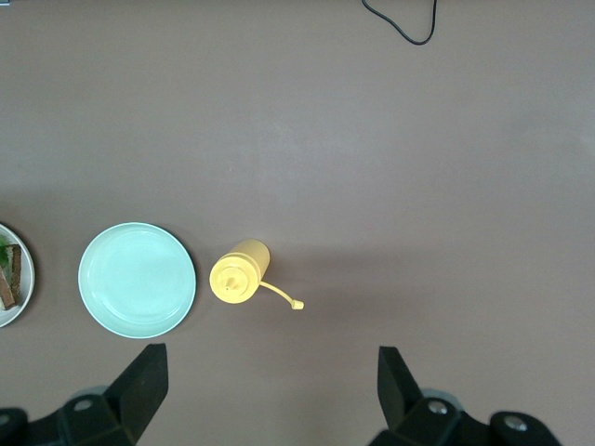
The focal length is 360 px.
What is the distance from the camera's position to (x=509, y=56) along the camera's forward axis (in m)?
0.587

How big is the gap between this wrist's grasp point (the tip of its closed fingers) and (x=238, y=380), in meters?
0.532

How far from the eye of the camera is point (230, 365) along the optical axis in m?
0.637

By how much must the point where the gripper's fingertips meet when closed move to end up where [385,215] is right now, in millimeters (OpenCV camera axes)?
(156, -76, 446)

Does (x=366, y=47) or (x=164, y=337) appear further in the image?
(x=164, y=337)

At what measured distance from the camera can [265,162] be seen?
605 millimetres

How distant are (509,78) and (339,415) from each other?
65.0 centimetres

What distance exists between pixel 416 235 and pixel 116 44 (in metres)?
0.596

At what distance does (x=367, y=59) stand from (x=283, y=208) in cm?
28.4

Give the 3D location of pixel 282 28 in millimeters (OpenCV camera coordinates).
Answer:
(-29, -323, 587)

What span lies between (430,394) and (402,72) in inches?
22.02

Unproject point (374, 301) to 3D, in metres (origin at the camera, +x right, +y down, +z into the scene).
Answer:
(0.129, 0.133, 0.623)

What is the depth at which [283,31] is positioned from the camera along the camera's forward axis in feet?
1.928

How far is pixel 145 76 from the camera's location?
0.595m

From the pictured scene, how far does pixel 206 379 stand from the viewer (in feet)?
2.098

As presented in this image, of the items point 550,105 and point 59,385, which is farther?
point 59,385

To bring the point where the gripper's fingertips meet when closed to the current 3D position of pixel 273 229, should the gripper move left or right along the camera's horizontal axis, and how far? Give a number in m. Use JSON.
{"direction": "left", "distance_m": 0.033}

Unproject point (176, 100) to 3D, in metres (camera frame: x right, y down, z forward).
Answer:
(-0.206, -0.207, 0.598)

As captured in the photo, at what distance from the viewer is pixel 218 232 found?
61.6 cm

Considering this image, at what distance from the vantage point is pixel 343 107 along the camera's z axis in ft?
1.958

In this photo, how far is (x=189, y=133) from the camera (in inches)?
23.72

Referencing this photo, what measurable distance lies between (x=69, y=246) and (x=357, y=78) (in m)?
0.571

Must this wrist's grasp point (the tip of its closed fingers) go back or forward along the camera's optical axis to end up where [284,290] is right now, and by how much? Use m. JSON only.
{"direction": "forward", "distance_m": 0.459}

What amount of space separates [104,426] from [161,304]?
0.563 meters

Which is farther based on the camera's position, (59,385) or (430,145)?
(59,385)
